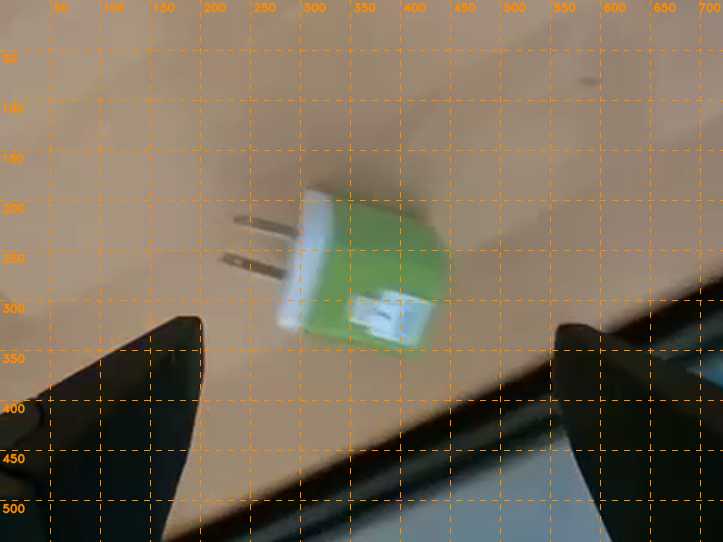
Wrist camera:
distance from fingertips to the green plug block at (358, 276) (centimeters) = 6
